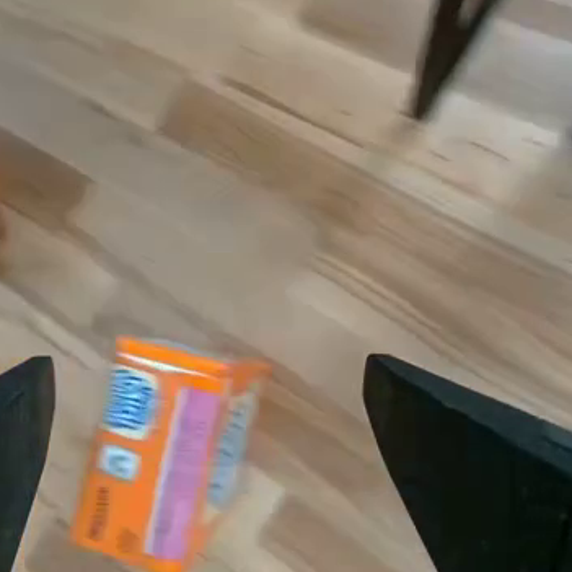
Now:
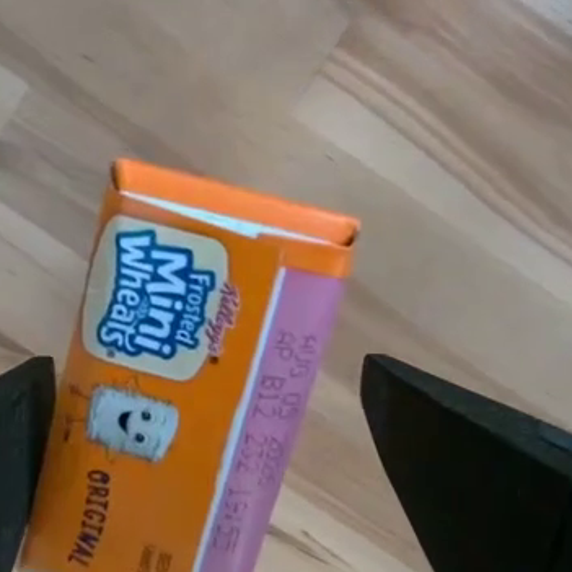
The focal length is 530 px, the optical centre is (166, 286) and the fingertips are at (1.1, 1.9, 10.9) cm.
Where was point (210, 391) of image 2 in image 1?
[152, 446]
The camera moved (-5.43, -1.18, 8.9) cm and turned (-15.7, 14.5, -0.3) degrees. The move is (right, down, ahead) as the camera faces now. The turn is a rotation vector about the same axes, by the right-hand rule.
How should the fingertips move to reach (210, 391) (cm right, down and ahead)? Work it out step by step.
Match in image 1: (152, 446)
Lens distortion: small
Without the rotation = (152, 446) rotated by (15.7, -14.5, 0.3) degrees = (16, 298)
Parallax in x = 16 - 210 = -194 px
Pixels from centre = 16 - 166 = -150 px
Depth = (focal length * move right - pixels from centre * move ahead) / parallax = (530 * (-5.43) - (-150) * 8.9) / (-194) = (-2877.9 - (-1335)) / (-194) = -1542.9 / (-194) = 8.0 cm
Right of the camera = (x - centre x) * depth / focal length = (210 - 166) * 8.0 / 530 = 0.7 cm
Down from the camera = (y - centre y) * depth / focal length = (391 - 286) * 8.0 / 530 = 1.6 cm
Offset = (right, down, depth) - fingertips = (0.7, 1.6, 8.0) - (1.1, 1.9, 10.9) = (-0.4, -0.3, -2.9) cm
Between the fingers? maybe
